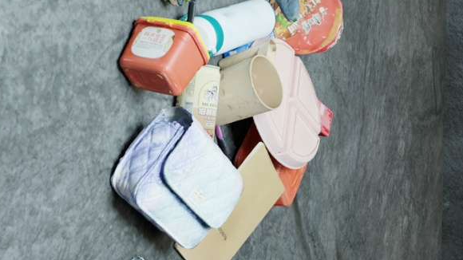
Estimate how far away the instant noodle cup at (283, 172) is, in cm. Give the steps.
Edges: (240, 146), (297, 193)
Physical size ≈ 13.1 cm
Apparent size = √((297 − 240)² + (193 − 146)²) = 74 px
Focal length ≈ 730 px
Distance from the camera = focal length × physical size / apparent size = 730 × 13.1 / 74 = 129.2 cm
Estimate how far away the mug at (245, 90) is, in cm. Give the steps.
Edges: (252, 47), (252, 116)
Physical size ≈ 10.4 cm
Apparent size = 116 − 47 = 69 px
Distance from the camera = focal length × physical size / apparent size = 730 × 10.4 / 69 = 110.0 cm
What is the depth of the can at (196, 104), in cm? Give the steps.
Edges: (217, 66), (210, 135)
Physical size ≈ 9.9 cm
Apparent size = √((217 − 210)² + (135 − 66)²) = 69 px
Distance from the camera = focal length × physical size / apparent size = 730 × 9.9 / 69 = 104.7 cm
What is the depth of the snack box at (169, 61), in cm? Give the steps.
Edges: (119, 57), (209, 57)
Physical size ≈ 11.3 cm
Apparent size = 209 − 119 = 90 px
Distance from the camera = focal length × physical size / apparent size = 730 × 11.3 / 90 = 91.7 cm
